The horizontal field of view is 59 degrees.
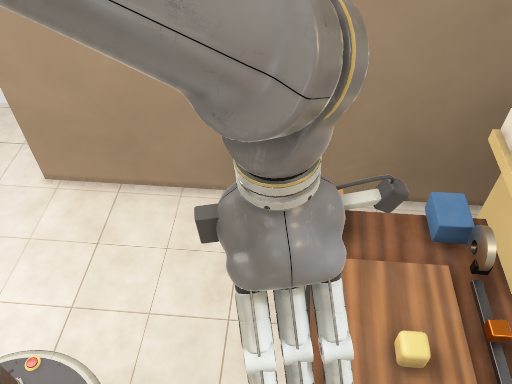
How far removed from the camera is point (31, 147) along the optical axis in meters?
2.166

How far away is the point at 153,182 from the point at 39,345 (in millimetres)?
897

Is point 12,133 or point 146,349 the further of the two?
point 12,133

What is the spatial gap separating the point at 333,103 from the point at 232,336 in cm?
162.3

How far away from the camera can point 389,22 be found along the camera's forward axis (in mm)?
1567

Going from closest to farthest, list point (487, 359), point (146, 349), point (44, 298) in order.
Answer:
point (487, 359), point (146, 349), point (44, 298)

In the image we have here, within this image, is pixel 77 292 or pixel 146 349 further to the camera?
pixel 77 292

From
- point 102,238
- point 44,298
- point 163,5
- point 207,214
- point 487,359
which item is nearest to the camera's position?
point 163,5

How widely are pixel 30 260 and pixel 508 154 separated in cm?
189.0

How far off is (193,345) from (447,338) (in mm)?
1115

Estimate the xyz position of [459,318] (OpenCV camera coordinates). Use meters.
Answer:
(0.383, 0.238, 0.847)

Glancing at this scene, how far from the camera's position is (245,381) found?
5.319 ft

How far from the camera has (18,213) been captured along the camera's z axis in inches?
85.31

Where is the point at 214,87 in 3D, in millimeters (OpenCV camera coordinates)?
(-21, -52, 225)

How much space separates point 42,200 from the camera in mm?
2224

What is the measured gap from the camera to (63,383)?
1.362m

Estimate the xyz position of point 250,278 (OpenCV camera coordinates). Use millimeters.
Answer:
(-4, 62, 325)

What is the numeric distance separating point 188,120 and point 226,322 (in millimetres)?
866

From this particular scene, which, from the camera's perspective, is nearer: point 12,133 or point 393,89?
point 393,89

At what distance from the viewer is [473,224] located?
94.8 centimetres

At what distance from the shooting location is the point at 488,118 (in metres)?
1.821

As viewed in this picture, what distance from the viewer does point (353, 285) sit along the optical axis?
89.6 cm

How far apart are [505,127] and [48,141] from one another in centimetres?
189.2
